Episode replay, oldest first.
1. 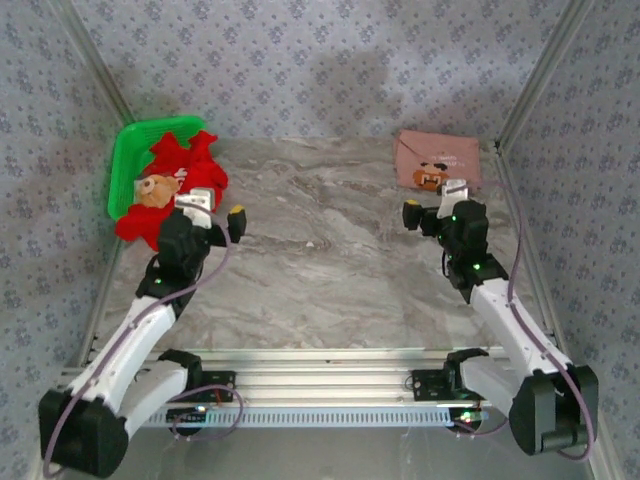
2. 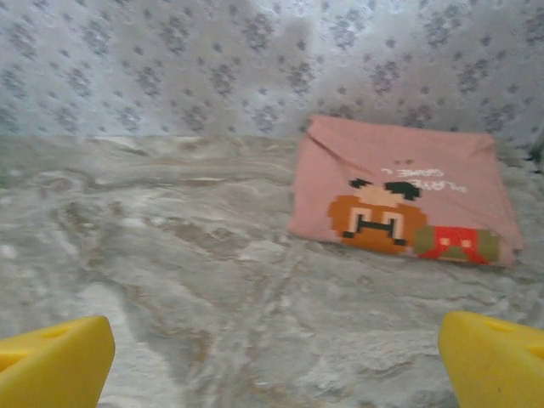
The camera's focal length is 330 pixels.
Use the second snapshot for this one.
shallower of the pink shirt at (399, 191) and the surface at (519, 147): The pink shirt at (399, 191)
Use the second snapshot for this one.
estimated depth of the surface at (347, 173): 41.1 centimetres
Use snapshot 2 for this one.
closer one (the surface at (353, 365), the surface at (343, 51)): The surface at (353, 365)
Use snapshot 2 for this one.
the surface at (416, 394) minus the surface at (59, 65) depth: -22.6 centimetres
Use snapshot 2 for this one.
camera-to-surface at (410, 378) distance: 28.1 centimetres
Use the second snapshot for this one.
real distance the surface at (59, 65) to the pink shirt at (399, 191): 52.4 centimetres
